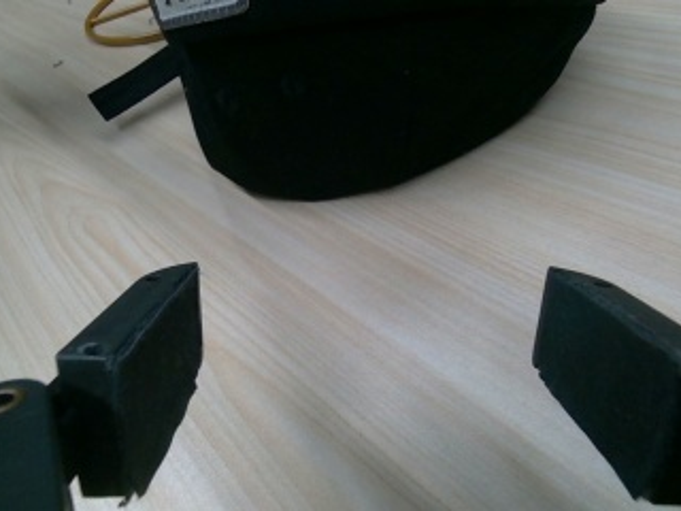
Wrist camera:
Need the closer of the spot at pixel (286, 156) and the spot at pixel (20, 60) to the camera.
I'd say the spot at pixel (286, 156).
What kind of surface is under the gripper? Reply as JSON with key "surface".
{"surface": "light wood-grain"}
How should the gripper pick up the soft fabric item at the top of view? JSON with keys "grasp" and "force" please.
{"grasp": "pinch a fold of the fabric between the jaws", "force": "gentle to moderate"}
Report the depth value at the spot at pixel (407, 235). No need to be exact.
Close to 17 cm.
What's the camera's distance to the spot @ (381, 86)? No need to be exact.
I'd say 16 cm.
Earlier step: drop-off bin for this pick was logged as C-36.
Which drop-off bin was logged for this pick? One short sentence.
The drop-off bin was logged as C-36.
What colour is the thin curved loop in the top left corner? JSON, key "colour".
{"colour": "yellow"}
